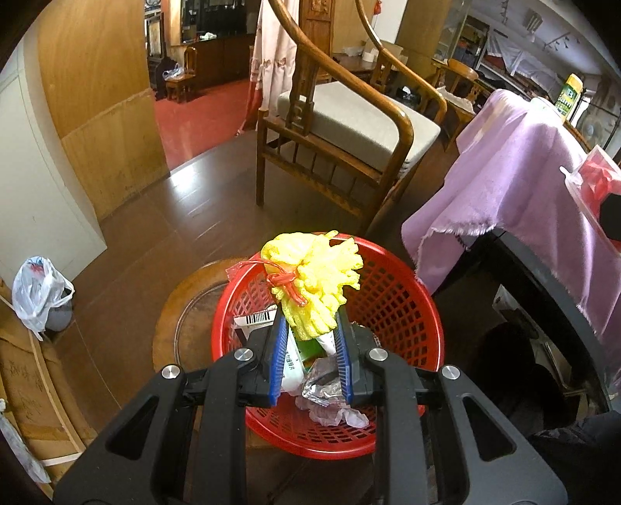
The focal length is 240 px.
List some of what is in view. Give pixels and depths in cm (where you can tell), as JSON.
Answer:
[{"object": "round red plastic lattice basket", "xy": [387, 295], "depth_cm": 26.0}, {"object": "white tube", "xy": [293, 367]}, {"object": "dark floor", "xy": [163, 217], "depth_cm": 94.5}, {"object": "red string", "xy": [285, 282]}, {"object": "barcoded carton", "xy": [254, 320]}, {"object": "round wooden stool", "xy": [182, 299], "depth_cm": 34.9}]

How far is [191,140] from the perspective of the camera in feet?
4.908

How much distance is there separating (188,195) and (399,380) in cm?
121.6

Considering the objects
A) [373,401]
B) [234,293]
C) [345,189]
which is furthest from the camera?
[345,189]

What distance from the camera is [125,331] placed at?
602mm

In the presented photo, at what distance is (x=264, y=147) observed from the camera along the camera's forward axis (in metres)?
0.760

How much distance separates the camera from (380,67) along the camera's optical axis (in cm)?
77.0

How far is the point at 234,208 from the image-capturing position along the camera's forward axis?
3.357 ft

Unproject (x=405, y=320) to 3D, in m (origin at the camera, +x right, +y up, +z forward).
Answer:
(0.106, -0.081, 0.247)

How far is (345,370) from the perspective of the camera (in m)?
0.072

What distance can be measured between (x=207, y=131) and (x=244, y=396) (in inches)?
77.86

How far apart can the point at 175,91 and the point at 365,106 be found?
8.559 ft

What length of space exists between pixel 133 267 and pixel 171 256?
17.7 cm

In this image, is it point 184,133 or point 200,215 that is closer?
point 200,215

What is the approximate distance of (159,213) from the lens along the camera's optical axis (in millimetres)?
954

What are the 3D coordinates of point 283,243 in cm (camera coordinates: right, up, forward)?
(-1.3, 0.3, 11.4)

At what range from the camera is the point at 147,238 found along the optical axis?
856mm

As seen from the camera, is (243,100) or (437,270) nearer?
(437,270)
